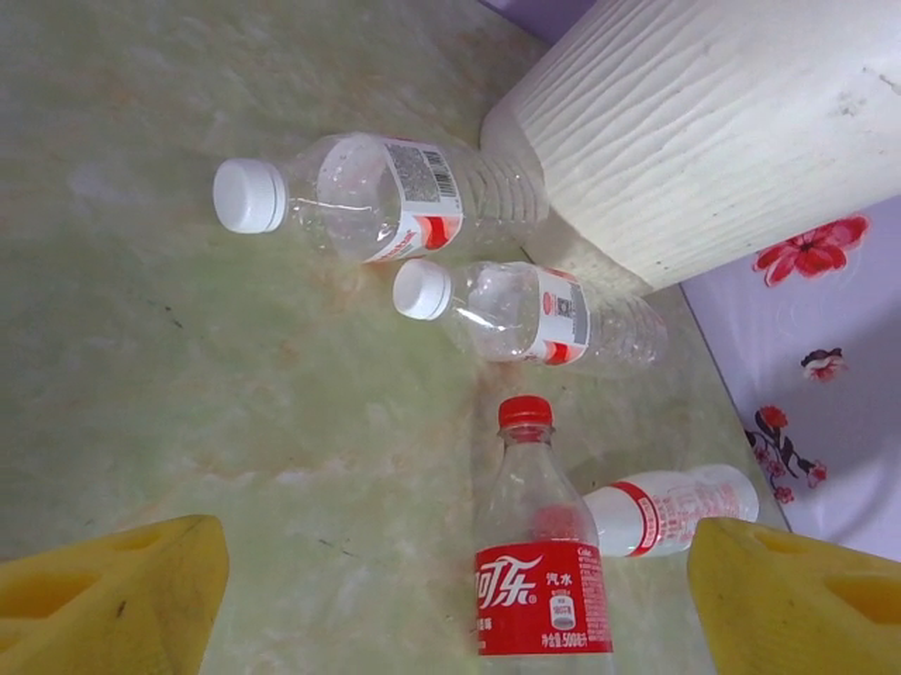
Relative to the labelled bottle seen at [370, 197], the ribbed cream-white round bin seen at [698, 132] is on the right in the image.
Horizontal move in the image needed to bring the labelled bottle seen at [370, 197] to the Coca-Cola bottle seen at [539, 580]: right.
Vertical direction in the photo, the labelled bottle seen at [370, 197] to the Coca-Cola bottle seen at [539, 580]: down.
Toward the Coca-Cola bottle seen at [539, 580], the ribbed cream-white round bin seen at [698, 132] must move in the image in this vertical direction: down.
